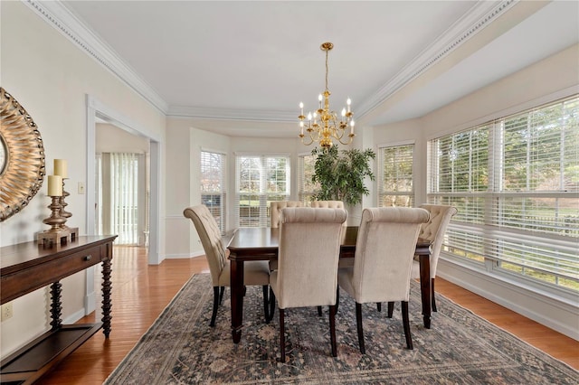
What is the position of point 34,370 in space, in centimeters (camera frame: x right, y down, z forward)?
(-150, 104, 155)

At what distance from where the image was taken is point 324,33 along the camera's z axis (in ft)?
8.23

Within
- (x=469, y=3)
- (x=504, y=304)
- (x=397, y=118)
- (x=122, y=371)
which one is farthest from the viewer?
(x=397, y=118)

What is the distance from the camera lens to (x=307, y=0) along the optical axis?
2.09 meters

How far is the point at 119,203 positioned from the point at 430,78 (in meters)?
6.08

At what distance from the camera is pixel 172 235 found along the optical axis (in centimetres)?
470

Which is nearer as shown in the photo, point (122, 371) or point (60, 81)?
point (122, 371)

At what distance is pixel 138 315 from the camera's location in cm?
254

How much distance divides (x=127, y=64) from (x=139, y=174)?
3.04 metres

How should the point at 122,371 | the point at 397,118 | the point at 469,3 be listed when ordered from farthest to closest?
the point at 397,118 > the point at 469,3 > the point at 122,371

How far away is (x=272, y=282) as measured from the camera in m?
2.11

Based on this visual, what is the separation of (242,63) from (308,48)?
0.84 metres

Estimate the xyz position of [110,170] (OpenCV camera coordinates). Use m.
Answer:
(-3.82, -0.47, 5.65)

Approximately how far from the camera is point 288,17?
2.29 meters

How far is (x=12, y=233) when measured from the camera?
183 centimetres

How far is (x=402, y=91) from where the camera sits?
348 cm

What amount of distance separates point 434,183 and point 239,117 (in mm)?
3488

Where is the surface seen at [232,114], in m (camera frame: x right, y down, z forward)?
(-1.06, -1.44, 4.86)

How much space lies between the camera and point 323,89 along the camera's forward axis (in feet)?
12.6

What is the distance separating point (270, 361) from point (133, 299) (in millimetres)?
1927

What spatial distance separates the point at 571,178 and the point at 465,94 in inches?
60.3

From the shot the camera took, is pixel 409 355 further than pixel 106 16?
No

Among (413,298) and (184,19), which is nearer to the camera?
(184,19)
